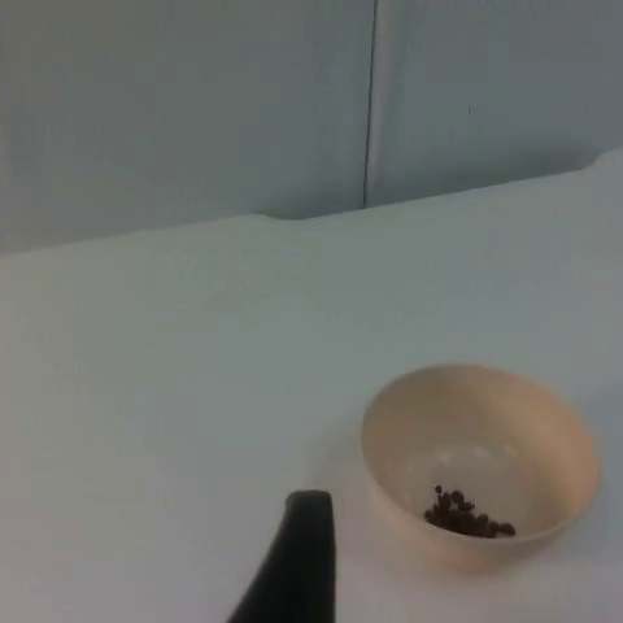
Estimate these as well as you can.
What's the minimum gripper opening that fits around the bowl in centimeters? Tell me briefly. About 14.5 centimetres, judging by the image.
